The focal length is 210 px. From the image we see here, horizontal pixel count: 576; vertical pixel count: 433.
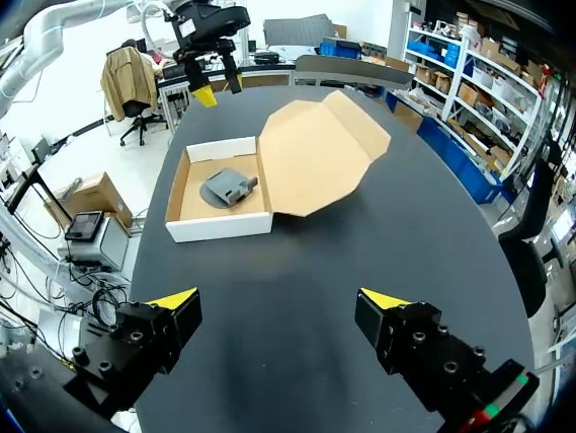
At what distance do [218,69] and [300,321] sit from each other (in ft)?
4.902

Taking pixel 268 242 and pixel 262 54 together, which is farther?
pixel 262 54

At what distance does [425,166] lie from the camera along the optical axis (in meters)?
0.441

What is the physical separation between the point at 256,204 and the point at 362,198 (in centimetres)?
17.9

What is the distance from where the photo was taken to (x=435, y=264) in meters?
0.272

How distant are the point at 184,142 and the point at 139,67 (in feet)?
6.341

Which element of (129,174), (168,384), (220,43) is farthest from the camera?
(129,174)

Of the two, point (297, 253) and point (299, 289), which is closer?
point (299, 289)

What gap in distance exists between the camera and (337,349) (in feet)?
0.653

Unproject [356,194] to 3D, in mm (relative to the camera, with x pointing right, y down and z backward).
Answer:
(120, -39, -356)

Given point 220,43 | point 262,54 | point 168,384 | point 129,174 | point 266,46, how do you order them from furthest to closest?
1. point 266,46
2. point 129,174
3. point 262,54
4. point 220,43
5. point 168,384

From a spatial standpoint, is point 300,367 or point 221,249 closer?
point 300,367

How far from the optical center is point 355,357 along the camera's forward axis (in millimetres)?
192

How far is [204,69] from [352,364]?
5.459ft

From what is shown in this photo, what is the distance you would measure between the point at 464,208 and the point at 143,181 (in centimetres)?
196.1

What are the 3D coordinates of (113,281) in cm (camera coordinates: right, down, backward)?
(-91.4, 34.0, -80.5)

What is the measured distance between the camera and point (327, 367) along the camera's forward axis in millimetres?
185

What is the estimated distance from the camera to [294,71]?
1.243 m

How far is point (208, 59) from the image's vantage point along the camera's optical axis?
1.277 m

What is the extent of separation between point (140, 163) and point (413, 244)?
84.35 inches

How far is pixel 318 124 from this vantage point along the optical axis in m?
0.321

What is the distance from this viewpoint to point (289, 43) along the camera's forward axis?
213.5 centimetres

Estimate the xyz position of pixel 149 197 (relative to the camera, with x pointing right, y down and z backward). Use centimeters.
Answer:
(-103.1, -14.8, -134.4)
